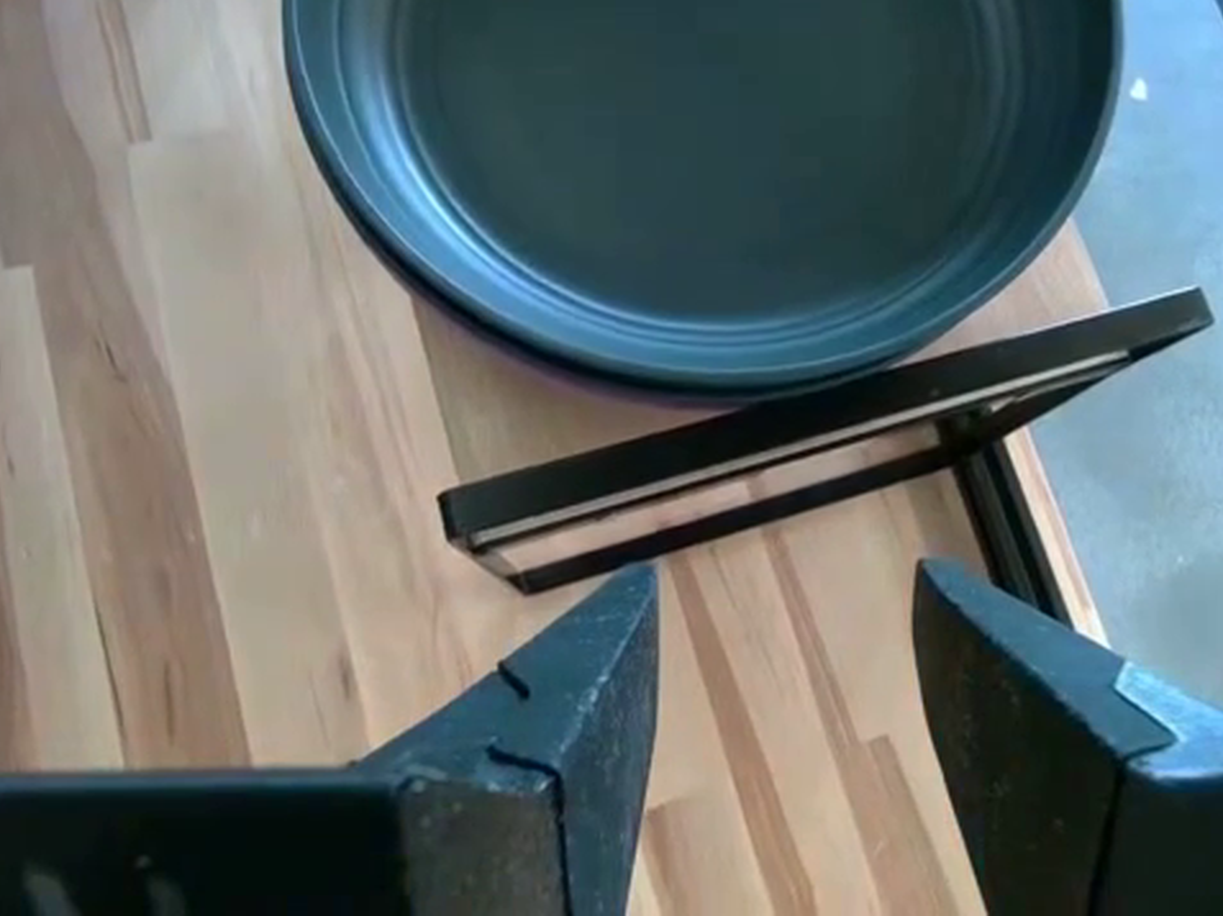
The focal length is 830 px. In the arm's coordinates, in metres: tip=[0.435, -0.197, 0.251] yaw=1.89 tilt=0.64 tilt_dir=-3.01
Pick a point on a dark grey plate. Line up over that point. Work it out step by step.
Dark grey plate: pixel (716, 186)
Going straight down, the gripper lands at: (656, 656)
Offset right in the image: about 0.000 m
Offset up in the image: about 0.108 m
Image right, in the arm's axes = (cos(yaw), sin(yaw)) = (cos(1.89), sin(1.89)) = (-0.314, 0.949)
Image up, in the arm's axes = (-sin(yaw), cos(yaw)) = (-0.949, -0.314)
Move = offset right * image right + offset up * image up = 0.000 * (-0.314, 0.949) + 0.108 * (-0.949, -0.314) = (-0.102, -0.034) m
New position = tip + move = (0.435, -0.197) + (-0.102, -0.034) = (0.333, -0.231) m
Length of the move = sqrt((-0.102)^2 + (-0.034)^2) = 0.108 m
Lined up to begin with (within 0.02 m)? 0.108 >= 0.02, so no
